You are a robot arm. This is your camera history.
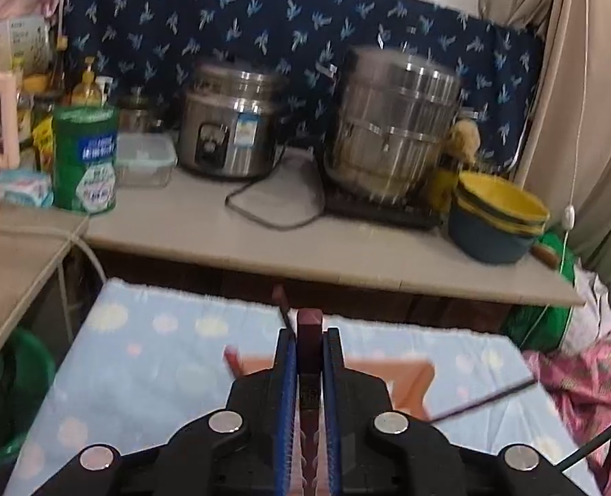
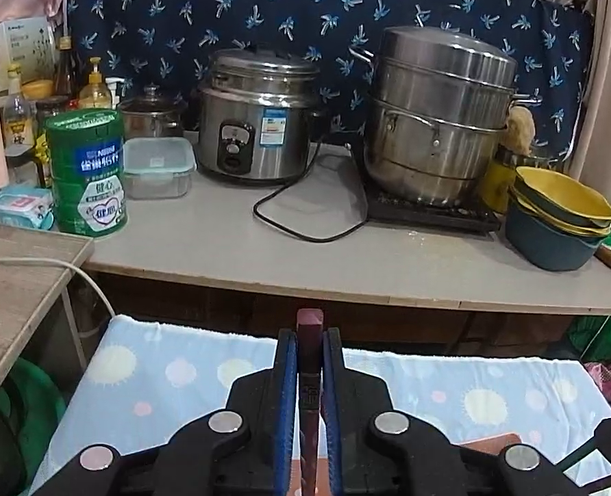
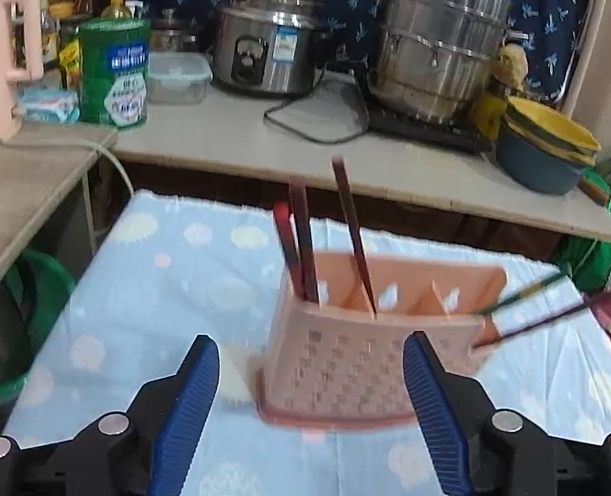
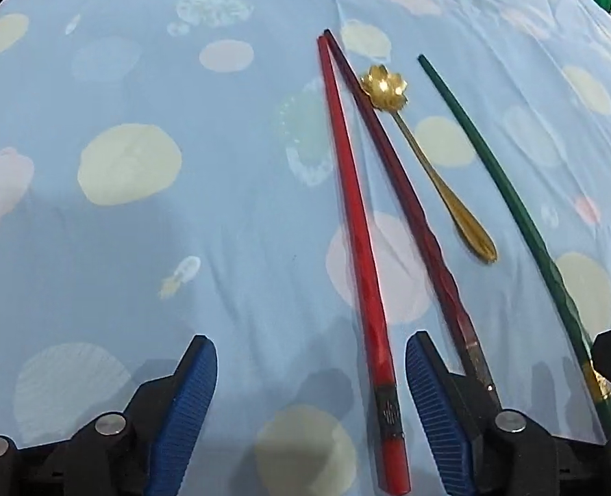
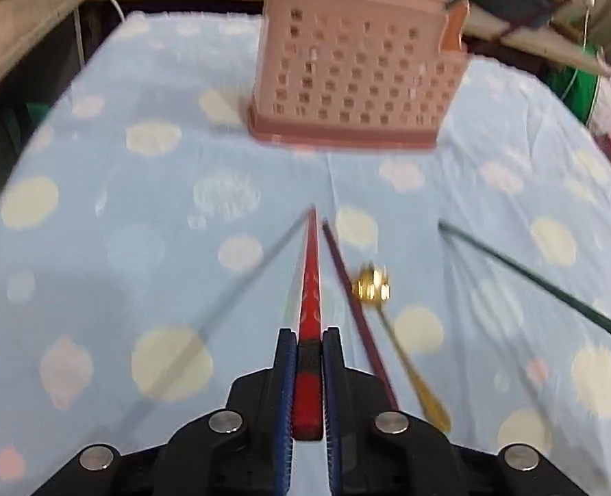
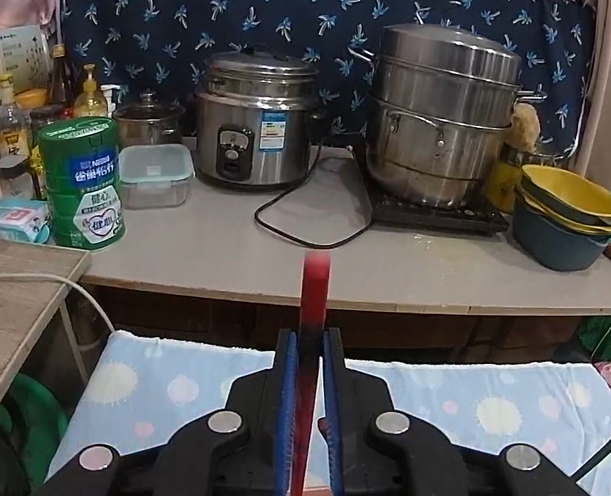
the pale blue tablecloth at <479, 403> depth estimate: 457mm
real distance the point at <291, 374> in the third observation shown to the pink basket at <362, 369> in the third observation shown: 51mm
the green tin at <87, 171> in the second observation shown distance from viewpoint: 557mm
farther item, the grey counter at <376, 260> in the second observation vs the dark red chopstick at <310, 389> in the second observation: The grey counter
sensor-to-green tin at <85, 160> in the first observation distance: 645mm
